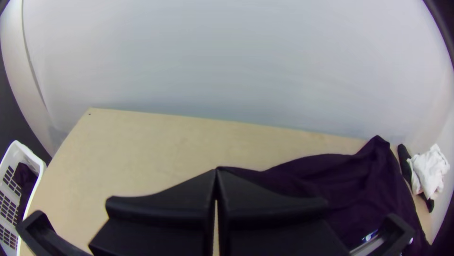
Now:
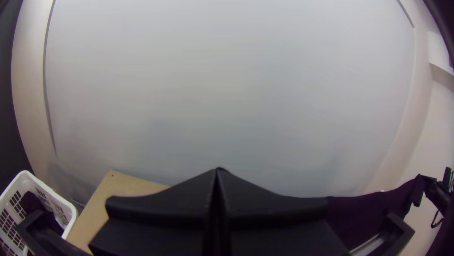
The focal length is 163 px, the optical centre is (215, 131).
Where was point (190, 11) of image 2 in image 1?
out of view
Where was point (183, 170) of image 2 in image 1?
[175, 84]
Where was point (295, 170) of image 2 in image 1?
[350, 86]
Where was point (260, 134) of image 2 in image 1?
[293, 11]
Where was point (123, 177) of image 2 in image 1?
[101, 112]
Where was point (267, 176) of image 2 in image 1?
[312, 89]
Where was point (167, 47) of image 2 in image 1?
out of view
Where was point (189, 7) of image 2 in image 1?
out of view
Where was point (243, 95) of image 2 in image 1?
out of view
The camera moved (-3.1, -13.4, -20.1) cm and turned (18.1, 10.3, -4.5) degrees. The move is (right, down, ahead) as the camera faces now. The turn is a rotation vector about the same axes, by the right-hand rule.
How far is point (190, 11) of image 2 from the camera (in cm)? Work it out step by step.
Match in image 1: out of view, so can't triangulate
Depth by eye ≈ 32.7 cm
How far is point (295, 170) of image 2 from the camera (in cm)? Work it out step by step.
Match in image 1: (350, 86)
Lens distortion: too large to triangulate
Depth by eye ≈ 55.4 cm
